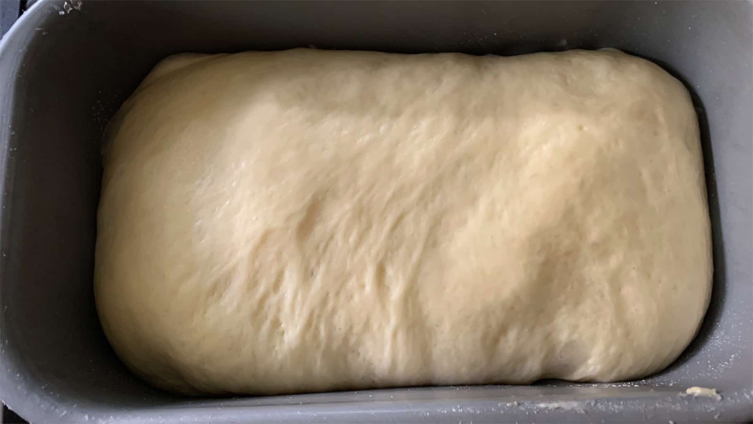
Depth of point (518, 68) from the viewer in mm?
241 mm

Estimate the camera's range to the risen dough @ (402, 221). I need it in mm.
221 mm

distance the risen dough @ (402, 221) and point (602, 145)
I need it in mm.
66 mm

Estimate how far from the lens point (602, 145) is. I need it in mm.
224 mm

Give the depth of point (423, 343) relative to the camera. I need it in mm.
215 mm

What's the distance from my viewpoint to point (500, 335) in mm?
216 mm

